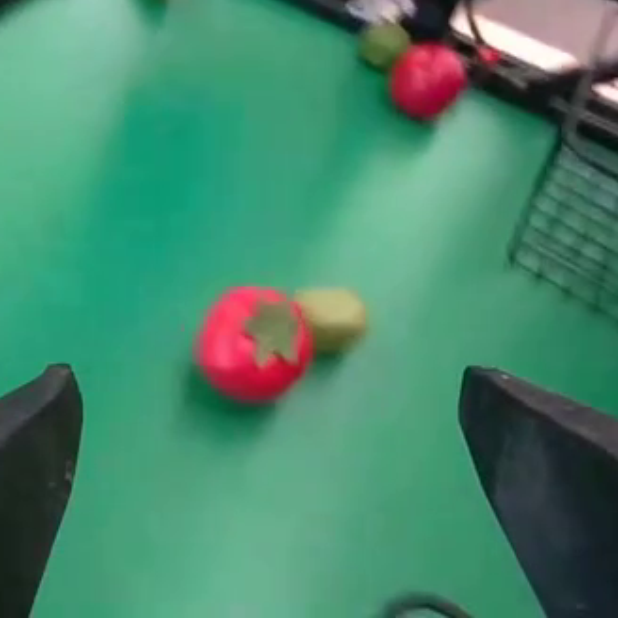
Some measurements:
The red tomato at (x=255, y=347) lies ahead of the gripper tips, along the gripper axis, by 209 millimeters.
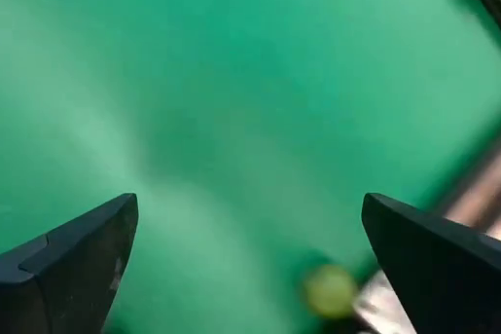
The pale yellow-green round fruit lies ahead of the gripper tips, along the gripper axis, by 152 millimeters.
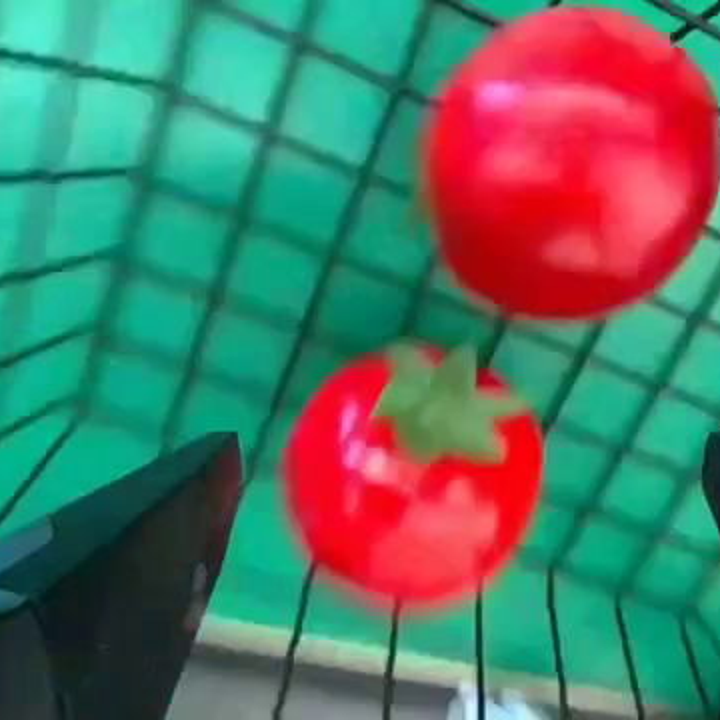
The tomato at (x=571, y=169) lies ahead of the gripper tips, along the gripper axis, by 39 millimeters.
